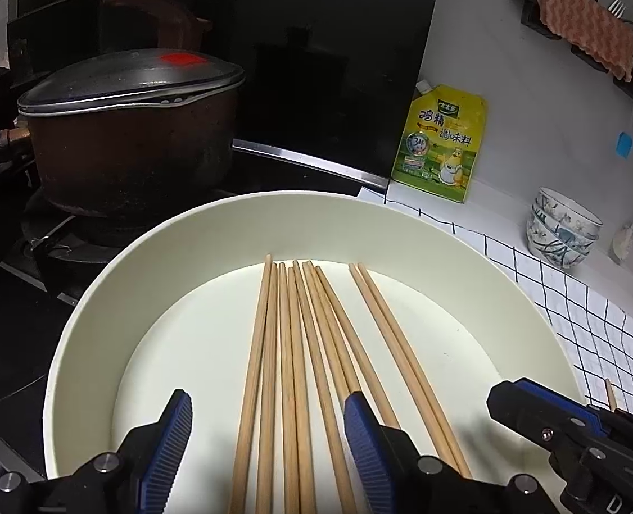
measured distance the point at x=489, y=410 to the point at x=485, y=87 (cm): 49.1
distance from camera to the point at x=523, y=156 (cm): 47.7
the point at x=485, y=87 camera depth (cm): 44.2
